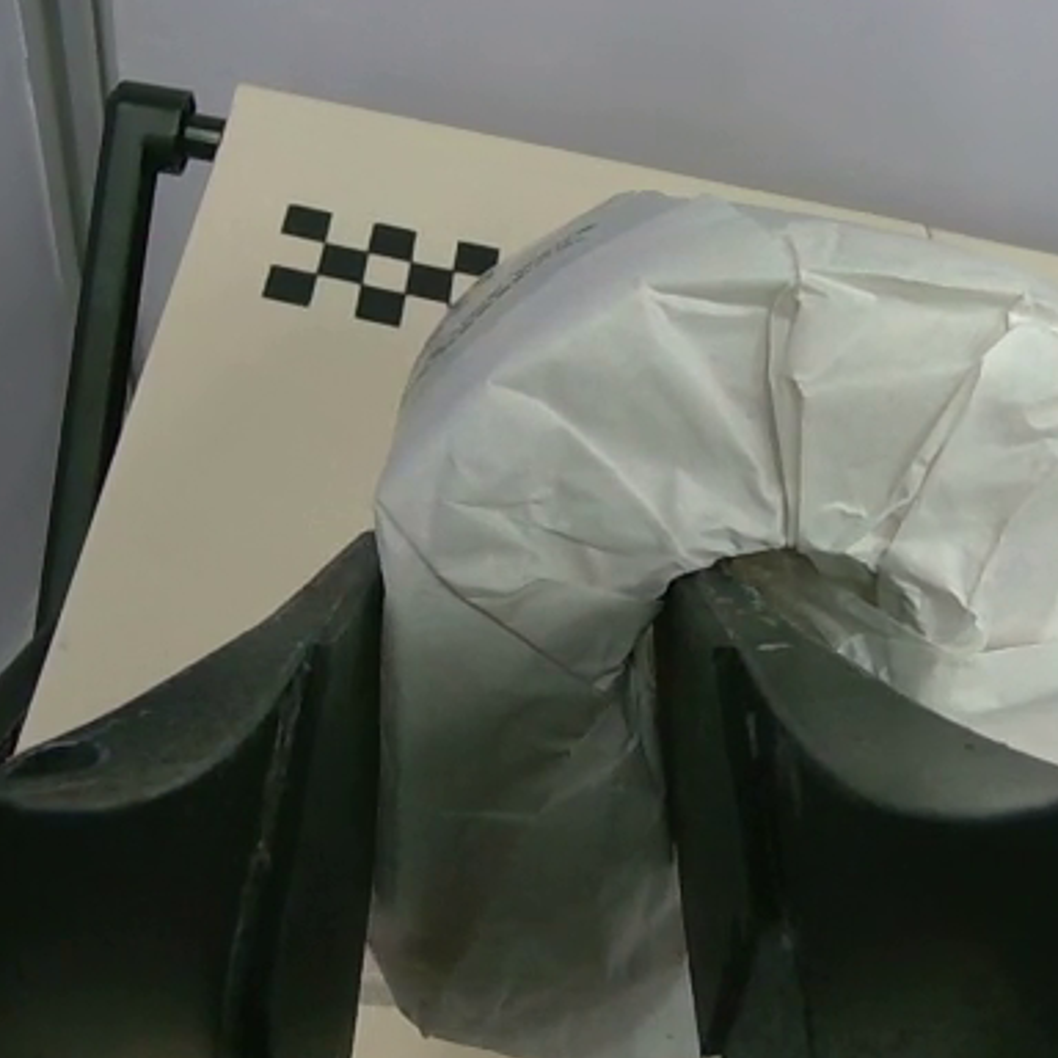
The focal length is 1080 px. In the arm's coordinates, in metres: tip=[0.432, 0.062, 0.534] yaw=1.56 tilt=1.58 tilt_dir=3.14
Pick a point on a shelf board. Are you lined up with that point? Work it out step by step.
Shelf board: at (249, 467)
Where the gripper would land if it went straight down: (527, 549)
Offset right in the image ≈ -0.049 m
Offset up in the image ≈ 0.073 m
Image right, in the arm's axes = (cos(yaw), sin(yaw)) = (cos(1.56), sin(1.56)) = (0.011, 1.000)
Image up, in the arm's axes = (-sin(yaw), cos(yaw)) = (-1.000, 0.011)
Move = offset right × image right + offset up × image up = -0.049 × (0.011, 1.000) + 0.073 × (-1.000, 0.011) = (-0.074, -0.048) m
Target = tip + move = (0.432, 0.062) + (-0.074, -0.048) = (0.358, 0.014) m
Length of the move = √((-0.074)² + (-0.048)²) = 0.088 m
Lined up (within 0.02 m)? 0.088 ≥ 0.02, so no
